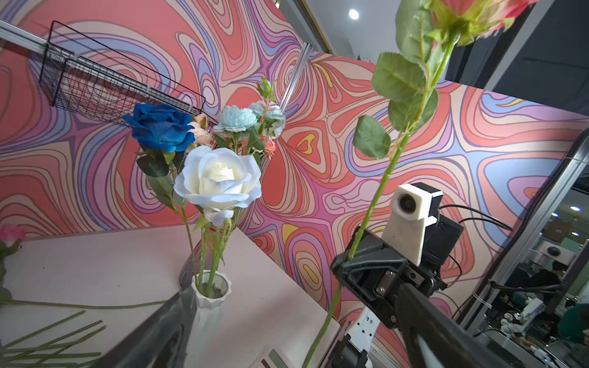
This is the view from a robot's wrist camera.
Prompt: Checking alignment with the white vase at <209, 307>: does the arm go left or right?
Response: left

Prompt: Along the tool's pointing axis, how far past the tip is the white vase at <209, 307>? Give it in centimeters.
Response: 15.6 centimeters

